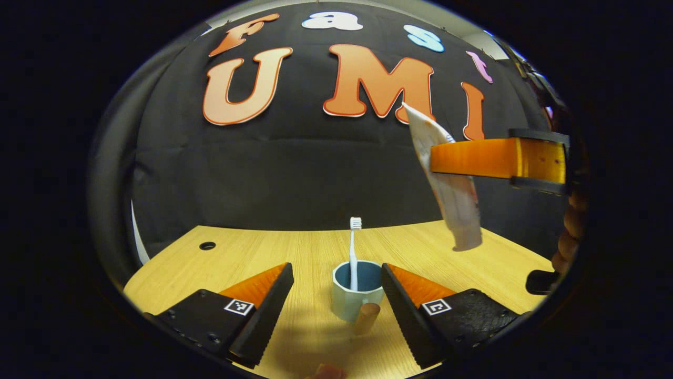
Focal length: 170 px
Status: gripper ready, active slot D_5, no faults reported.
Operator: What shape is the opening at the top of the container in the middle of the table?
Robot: The opening is round.
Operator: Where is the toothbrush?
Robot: in the cup
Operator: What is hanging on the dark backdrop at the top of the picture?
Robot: They are large decorative letters.
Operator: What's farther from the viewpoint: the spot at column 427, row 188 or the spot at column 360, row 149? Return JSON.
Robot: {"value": "spot at column 427, row 188"}
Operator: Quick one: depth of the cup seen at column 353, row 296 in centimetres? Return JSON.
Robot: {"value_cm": 17.4}
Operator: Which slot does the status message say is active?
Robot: The active slot is D_5.
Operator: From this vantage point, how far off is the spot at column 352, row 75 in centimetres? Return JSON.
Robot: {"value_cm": 37.6}
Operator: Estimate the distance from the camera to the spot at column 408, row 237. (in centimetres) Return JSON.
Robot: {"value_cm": 51.2}
